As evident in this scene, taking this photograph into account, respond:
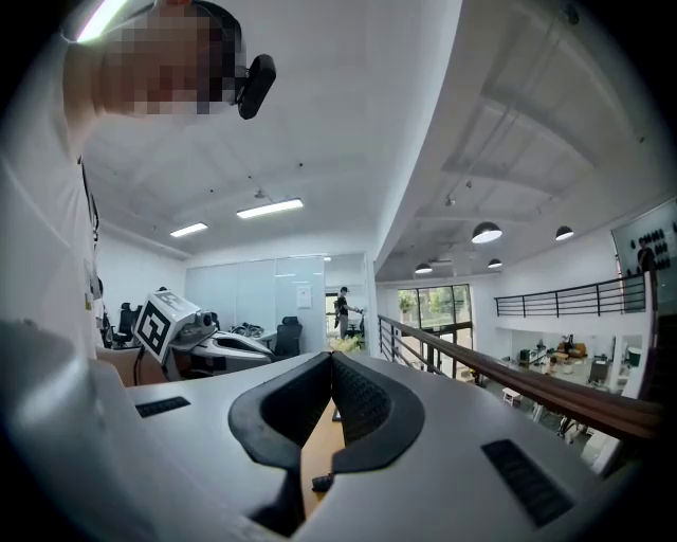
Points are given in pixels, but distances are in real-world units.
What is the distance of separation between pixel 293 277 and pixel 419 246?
2.884 m

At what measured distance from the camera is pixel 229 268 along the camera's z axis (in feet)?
7.936

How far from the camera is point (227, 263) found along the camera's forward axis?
95.58 inches

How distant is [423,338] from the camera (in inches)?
34.59

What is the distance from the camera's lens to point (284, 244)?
94.70 inches

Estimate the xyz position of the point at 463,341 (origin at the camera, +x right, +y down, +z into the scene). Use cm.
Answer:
(324.5, 186.2, 335.8)

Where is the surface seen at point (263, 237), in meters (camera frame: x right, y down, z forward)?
(-1.272, -0.549, 2.465)

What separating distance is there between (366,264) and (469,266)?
255.4 centimetres

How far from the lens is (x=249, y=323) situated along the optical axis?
220.2 cm

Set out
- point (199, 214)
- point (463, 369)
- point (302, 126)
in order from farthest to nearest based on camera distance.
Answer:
point (463, 369) > point (199, 214) > point (302, 126)

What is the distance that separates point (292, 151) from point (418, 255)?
3.284 m

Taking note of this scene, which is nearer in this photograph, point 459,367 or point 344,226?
point 344,226

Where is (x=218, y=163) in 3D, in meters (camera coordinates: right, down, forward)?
(-1.504, -1.321, 1.451)

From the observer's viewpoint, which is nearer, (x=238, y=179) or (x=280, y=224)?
(x=238, y=179)

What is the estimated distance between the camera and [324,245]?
2354 millimetres

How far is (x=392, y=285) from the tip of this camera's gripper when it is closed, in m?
3.713

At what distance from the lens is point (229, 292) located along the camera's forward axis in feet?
7.649

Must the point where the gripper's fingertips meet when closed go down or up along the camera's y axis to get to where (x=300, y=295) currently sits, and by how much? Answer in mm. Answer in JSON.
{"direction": "down", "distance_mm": 310}

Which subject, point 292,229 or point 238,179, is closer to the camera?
point 238,179

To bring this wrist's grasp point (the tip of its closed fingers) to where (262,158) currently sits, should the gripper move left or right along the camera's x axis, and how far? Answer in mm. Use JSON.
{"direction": "left", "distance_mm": 905}

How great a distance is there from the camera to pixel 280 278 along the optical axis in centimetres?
230.5

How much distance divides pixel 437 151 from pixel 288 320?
2297 millimetres

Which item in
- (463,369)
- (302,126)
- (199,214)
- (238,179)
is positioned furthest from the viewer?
(463,369)

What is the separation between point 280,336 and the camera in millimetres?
1942

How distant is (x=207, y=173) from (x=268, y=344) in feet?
7.799

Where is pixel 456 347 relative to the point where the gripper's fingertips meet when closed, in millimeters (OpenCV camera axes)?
(513, 283, 456)

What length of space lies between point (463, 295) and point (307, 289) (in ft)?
13.380
